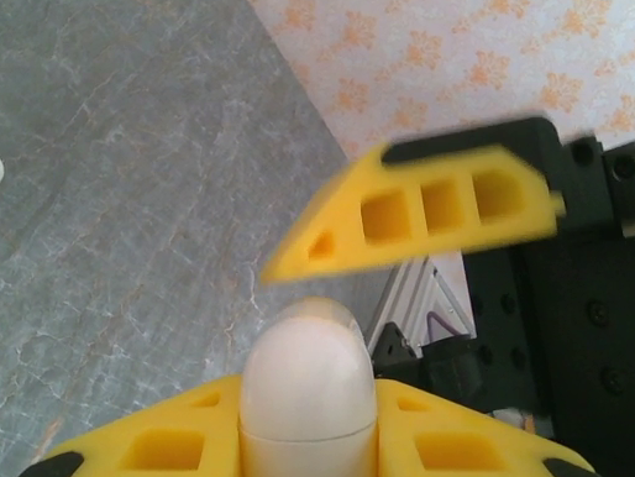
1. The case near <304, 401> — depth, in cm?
7.2 cm, roughly.
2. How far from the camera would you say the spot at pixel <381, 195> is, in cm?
It's about 10.6 cm away.
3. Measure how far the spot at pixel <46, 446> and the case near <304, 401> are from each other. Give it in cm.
Approximately 27.7 cm.
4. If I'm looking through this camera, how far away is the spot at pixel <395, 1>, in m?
I'd estimate 0.648 m.
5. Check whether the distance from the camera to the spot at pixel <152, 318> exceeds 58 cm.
no
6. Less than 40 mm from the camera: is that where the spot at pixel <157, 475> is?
no
